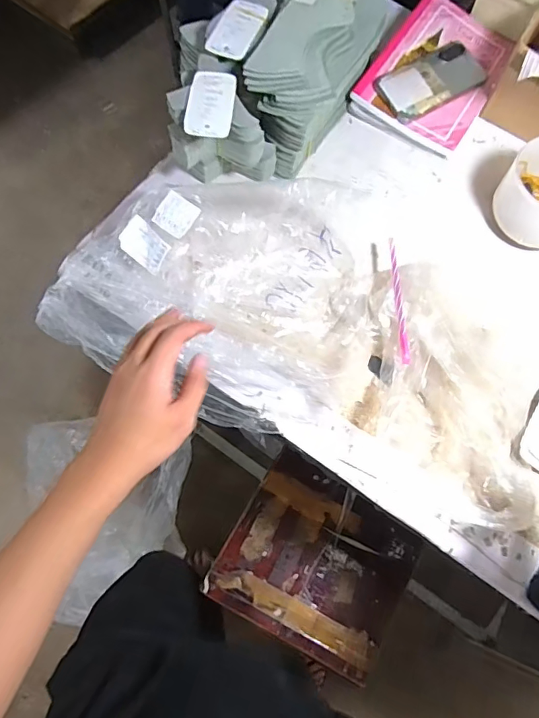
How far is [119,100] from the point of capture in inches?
75.13

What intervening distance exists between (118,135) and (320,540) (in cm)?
172.2

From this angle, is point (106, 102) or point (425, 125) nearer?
point (425, 125)

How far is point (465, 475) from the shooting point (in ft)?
1.796

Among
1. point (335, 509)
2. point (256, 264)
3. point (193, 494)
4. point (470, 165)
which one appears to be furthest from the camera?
point (193, 494)

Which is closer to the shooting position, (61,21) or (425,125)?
(425,125)

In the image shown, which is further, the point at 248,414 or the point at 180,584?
the point at 180,584

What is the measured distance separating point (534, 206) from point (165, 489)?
105.7cm

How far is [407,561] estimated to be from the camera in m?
0.797

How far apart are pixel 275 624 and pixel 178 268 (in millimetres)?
571

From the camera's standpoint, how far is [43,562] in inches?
13.79

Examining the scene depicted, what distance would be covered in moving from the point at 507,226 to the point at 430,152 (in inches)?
6.64

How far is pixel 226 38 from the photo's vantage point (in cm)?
62.2

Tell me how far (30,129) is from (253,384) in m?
1.879

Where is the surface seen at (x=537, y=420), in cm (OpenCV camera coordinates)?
(33.6, 7.7, 58.8)

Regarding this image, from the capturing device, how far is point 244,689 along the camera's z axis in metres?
0.486

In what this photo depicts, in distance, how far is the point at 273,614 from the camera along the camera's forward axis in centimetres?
76.5

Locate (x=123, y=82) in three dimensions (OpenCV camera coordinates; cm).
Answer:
(-55.8, -105.8, 191.0)

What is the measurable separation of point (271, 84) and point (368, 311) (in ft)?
0.987

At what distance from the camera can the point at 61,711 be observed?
0.504 metres

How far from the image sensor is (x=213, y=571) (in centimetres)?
79.3

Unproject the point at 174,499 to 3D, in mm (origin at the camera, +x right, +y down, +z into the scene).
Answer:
(-253, 379, 1298)

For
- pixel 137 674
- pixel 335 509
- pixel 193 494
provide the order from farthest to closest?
pixel 193 494, pixel 335 509, pixel 137 674
